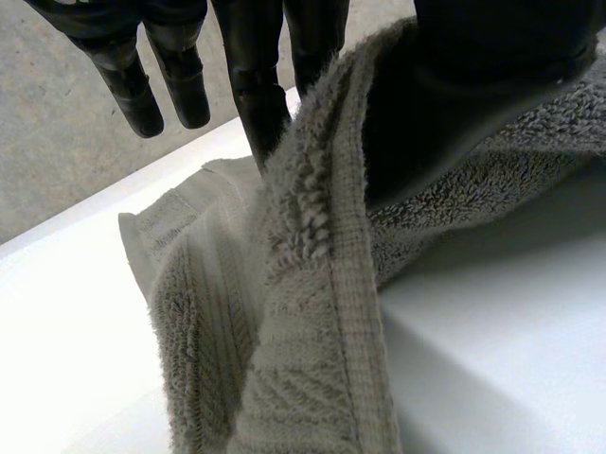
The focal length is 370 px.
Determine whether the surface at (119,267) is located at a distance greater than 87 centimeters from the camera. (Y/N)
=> N
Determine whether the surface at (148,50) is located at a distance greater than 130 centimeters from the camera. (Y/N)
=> N
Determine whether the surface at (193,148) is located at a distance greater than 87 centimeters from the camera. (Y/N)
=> N
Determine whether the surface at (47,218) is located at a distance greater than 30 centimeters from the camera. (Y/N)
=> Y
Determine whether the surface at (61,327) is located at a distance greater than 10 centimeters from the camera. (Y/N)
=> Y
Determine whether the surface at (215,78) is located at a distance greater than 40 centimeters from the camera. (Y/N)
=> Y
